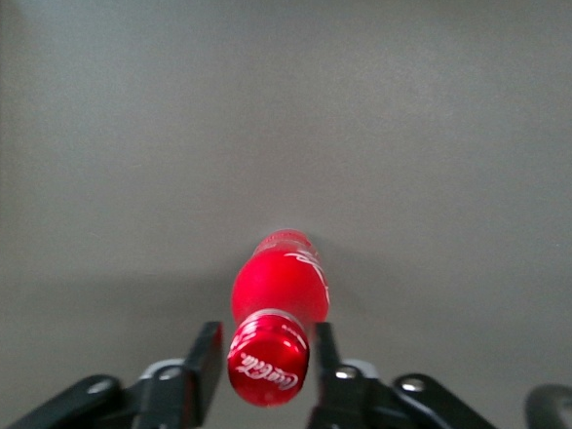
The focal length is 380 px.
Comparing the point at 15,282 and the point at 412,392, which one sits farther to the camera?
the point at 15,282

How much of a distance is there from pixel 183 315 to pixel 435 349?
0.679ft

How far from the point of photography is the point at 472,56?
0.291 metres

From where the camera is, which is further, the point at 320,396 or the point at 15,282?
the point at 15,282

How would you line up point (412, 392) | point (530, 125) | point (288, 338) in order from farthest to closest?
point (530, 125) > point (288, 338) > point (412, 392)

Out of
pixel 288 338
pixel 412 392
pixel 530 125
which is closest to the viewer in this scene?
pixel 412 392

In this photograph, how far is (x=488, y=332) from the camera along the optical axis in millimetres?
302

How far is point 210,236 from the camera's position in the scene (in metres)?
0.304

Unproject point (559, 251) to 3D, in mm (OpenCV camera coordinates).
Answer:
(219, 29, 297)

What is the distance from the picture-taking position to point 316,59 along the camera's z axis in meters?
0.295

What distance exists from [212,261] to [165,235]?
4.4 centimetres

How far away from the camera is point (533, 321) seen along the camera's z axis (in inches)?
11.83

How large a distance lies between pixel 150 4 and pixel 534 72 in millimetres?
308

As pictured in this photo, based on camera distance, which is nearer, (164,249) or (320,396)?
(320,396)

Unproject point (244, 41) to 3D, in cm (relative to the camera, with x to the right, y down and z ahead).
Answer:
(-3.3, -13.7, 29.6)

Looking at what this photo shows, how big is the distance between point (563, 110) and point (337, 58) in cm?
18.1

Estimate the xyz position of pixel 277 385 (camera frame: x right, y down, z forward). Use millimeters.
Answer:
(-3, 56, 123)

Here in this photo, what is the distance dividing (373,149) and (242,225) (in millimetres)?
121

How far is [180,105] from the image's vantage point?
30.0cm

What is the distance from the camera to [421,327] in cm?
30.4

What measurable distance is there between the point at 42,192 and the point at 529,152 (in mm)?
394

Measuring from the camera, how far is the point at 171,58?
0.298 meters

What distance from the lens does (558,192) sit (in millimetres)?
294
